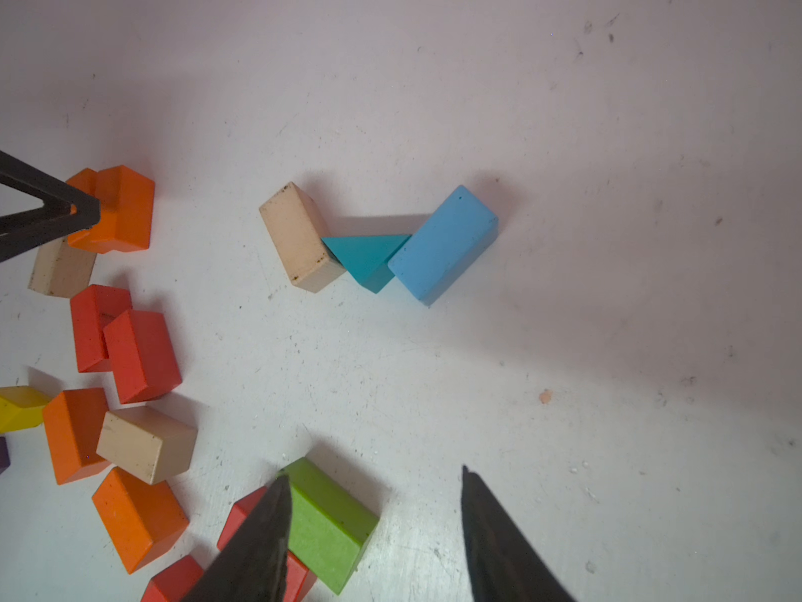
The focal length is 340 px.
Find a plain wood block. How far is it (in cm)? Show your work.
Location: (146, 442)
Edge pixels: (103, 423), (189, 464)
Span in pixels = sqrt((189 - 103)^2 + (464 - 423)^2) = 95 px
Real span ≈ 6.7 cm
Depth = focal length * real span / span in pixels = 340 * 6.7 / 95 = 24.0 cm
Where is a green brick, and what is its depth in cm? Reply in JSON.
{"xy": [333, 523], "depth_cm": 18.2}
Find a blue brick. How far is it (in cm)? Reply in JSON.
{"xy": [457, 233], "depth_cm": 17.9}
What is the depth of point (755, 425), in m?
0.158
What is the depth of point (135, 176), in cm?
28.3
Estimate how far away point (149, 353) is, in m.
0.252
